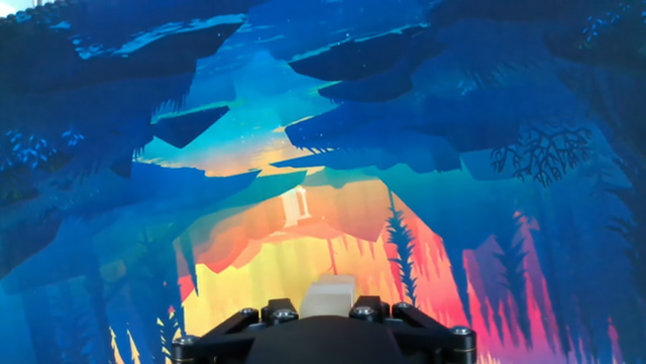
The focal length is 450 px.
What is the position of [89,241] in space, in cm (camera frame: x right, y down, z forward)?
(-20.6, 4.5, 39.6)

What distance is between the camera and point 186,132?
0.388m

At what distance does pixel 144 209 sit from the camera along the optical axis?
392 millimetres

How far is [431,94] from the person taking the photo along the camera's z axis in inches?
14.70

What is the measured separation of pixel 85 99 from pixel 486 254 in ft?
1.189

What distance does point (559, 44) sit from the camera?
36.6cm

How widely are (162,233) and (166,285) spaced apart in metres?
0.045

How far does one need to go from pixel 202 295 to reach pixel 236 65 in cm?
19.8

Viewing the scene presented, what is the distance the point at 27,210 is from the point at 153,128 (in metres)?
0.134

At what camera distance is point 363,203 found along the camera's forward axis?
380mm

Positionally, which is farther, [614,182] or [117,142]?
[117,142]

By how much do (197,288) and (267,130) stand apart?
14.8 cm

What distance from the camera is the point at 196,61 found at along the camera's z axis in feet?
1.264

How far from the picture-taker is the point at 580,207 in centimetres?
36.8

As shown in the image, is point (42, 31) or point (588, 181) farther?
point (42, 31)

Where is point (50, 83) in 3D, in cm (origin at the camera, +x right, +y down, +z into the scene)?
(-23.8, -9.1, 39.5)

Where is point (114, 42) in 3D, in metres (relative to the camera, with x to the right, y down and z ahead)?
(-0.181, -0.124, 0.390)

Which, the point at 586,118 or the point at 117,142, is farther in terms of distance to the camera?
the point at 117,142

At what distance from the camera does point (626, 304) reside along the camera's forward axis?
14.48 inches

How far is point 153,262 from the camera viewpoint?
0.393 m

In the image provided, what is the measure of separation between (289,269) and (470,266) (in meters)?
0.151
